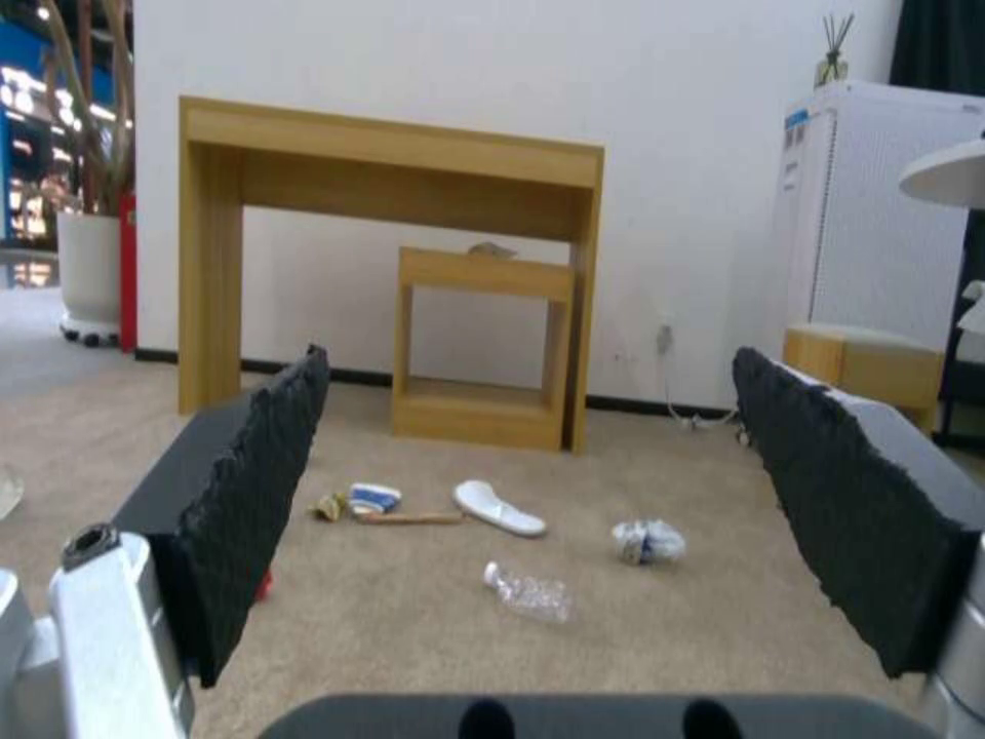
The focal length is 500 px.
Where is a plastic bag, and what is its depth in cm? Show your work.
Pixel: (644, 542)
Opposite edges: (617, 545), (682, 537)
Span in the image = √((682 − 617)² + (545 − 537)²) = 65 px
Real span ≈ 13.8 cm
Depth = focal length × real span / span in the image = 500 × 13.8 / 65 = 106.2 cm
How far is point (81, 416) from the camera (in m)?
1.517
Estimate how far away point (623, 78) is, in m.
2.200
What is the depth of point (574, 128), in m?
2.212
